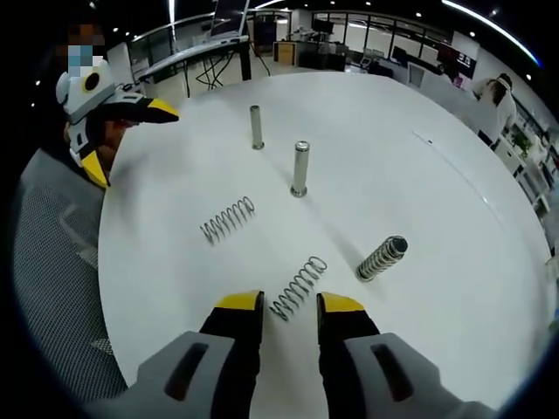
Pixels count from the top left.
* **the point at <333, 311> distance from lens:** 8.1 cm
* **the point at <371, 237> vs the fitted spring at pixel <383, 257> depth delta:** 5.5 cm
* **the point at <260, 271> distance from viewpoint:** 14.1 cm
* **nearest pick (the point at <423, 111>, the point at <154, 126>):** the point at <154, 126>
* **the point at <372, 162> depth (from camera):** 22.2 cm
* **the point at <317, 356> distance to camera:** 10.2 cm
